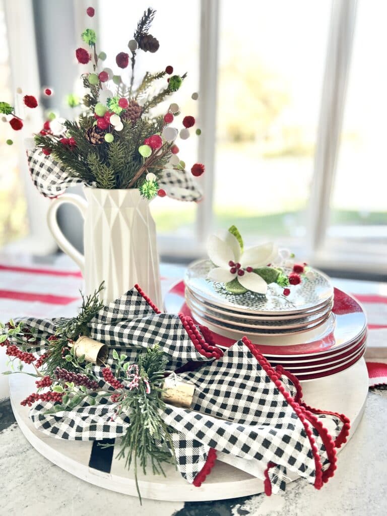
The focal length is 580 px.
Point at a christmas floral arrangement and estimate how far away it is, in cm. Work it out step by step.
Location: (252, 264)
Endpoints: (208, 253), (312, 278)
Span in pixels = √((312 - 208)² + (278 - 253)²) = 107 px
Real span ≈ 16.2 cm
Depth = focal length · real span / span in pixels = 580 · 16.2 / 107 = 87.8 cm
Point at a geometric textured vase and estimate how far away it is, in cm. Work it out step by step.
Location: (113, 241)
Endpoints: (84, 188), (159, 306)
Span in pixels = √((159 - 84)² + (306 - 188)²) = 140 px
Real span ≈ 20.7 cm
Depth = focal length · real span / span in pixels = 580 · 20.7 / 140 = 85.8 cm
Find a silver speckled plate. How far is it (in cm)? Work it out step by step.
Location: (256, 301)
Endpoints: (186, 285), (329, 299)
Span in pixels = √((329 - 186)² + (299 - 285)²) = 144 px
Real span ≈ 21.0 cm
Depth = focal length · real span / span in pixels = 580 · 21.0 / 144 = 84.6 cm
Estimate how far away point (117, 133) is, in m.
0.81
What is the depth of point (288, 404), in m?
0.69
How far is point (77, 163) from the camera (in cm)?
81.8
